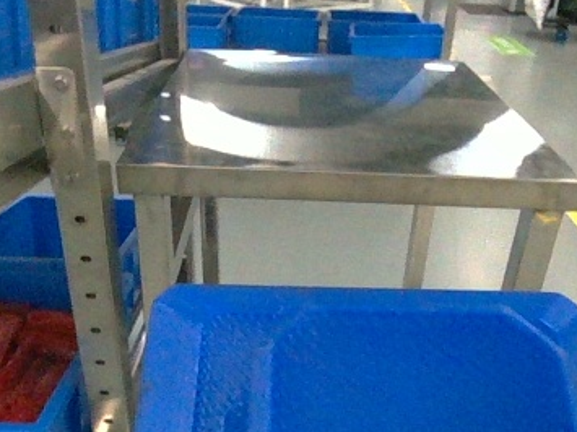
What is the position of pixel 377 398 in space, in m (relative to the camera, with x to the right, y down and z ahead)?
(0.009, 0.018, 0.063)

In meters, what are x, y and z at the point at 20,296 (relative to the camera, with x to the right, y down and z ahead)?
(-0.488, 0.147, 1.181)

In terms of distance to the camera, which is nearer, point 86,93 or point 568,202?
point 86,93

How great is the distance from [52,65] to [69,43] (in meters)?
0.029

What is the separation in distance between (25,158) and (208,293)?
64.8 centimetres

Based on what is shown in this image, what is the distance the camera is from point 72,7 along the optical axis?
0.617 m

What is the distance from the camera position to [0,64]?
77.5 centimetres

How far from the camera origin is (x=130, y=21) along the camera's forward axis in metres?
1.189

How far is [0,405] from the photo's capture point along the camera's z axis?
925mm

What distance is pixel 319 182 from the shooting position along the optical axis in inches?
30.74

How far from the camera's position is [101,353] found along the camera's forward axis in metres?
0.795

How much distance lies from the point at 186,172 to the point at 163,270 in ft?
0.462

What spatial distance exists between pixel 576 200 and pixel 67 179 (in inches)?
22.66

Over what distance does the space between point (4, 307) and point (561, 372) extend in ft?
3.984

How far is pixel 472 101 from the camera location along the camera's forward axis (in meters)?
1.074

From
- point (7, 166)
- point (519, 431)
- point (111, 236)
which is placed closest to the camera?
point (519, 431)

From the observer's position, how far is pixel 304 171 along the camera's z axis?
2.558 feet

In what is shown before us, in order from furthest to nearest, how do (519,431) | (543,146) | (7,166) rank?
(543,146)
(7,166)
(519,431)

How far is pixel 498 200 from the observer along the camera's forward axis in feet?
2.589

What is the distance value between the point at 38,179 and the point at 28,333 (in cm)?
52.2

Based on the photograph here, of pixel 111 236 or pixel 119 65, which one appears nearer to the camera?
pixel 111 236

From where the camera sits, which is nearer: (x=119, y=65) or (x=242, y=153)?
(x=242, y=153)

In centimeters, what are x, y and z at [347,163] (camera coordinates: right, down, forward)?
(7.0, -6.3, 80.9)
